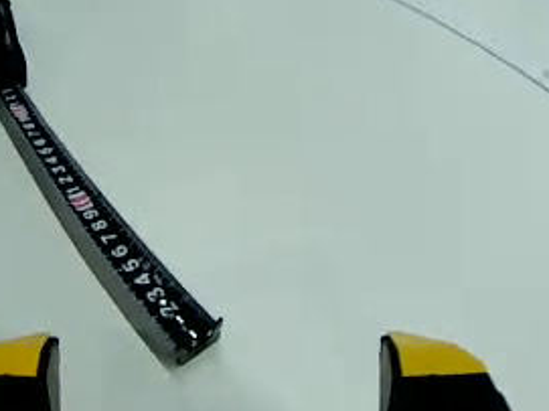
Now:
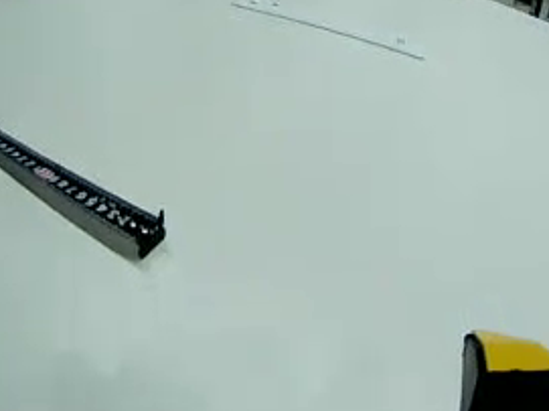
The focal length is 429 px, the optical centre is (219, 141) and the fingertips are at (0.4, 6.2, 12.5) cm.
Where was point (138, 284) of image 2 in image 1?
[172, 394]
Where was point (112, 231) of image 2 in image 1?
[152, 316]
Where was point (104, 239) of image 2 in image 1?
[140, 319]
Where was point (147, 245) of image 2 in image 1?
[195, 344]
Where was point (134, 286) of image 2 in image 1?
[166, 397]
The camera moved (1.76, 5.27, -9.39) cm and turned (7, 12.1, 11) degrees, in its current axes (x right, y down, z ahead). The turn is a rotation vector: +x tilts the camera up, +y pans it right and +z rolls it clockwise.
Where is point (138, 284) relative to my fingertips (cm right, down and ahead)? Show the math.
Match in image 1: (172, 394)
Lens distortion: too large to triangulate
Depth ≈ 23.5 cm
Right of the camera ≈ -4.7 cm
Down from the camera ≈ 8.3 cm
Offset = (right, down, depth) - fingertips = (-4.7, 8.3, 23.5) - (0.4, 6.2, 12.5) = (-5.1, 2.1, 11.0) cm
Is that point where the fingertips would close? no
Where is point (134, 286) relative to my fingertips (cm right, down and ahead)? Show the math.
Match in image 1: (166, 397)
Lens distortion: too large to triangulate
Depth ≈ 23.3 cm
Right of the camera ≈ -4.9 cm
Down from the camera ≈ 8.4 cm
Offset = (right, down, depth) - fingertips = (-4.9, 8.4, 23.3) - (0.4, 6.2, 12.5) = (-5.3, 2.2, 10.8) cm
Is that point where the fingertips would close? no
